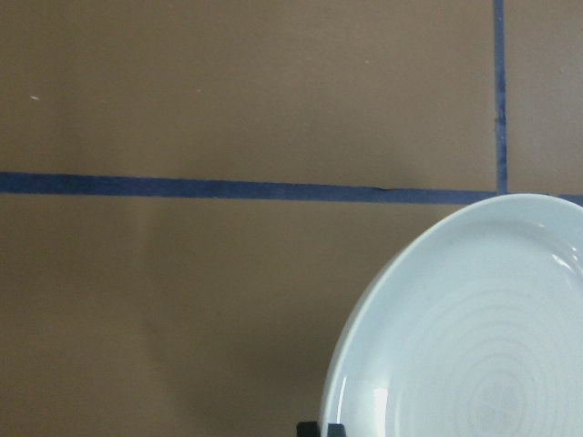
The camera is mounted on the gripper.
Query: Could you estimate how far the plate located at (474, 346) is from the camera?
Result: Close to 19.2 cm.
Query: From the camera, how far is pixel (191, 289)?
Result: It's 22.0 cm away.
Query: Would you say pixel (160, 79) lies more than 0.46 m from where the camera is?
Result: Nope.
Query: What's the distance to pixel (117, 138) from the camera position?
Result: Depth: 20.8 cm.
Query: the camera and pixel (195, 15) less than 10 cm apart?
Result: Nope.
